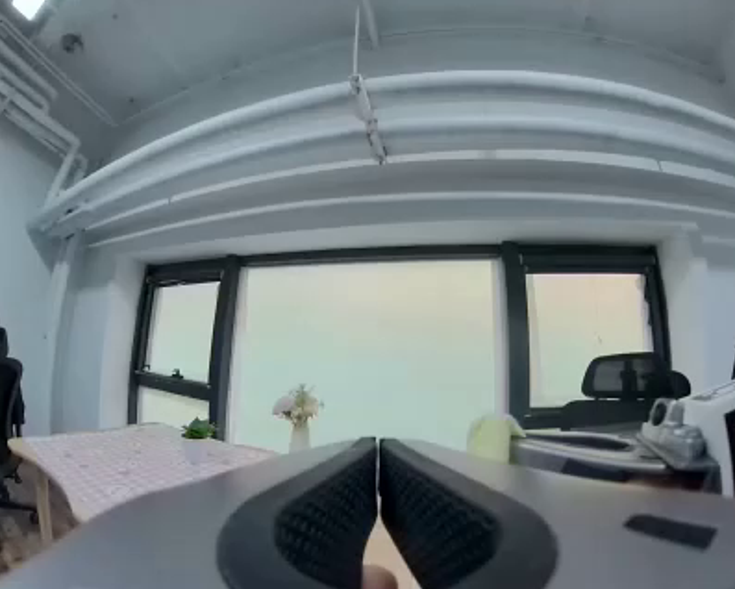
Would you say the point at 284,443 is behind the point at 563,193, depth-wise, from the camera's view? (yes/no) yes
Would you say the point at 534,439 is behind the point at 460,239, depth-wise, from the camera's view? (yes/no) no
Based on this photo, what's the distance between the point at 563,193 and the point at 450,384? roughly 1.10 metres
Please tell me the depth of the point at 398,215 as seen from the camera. roughly 1.28 metres
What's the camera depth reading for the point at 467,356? roughly 1.39 metres
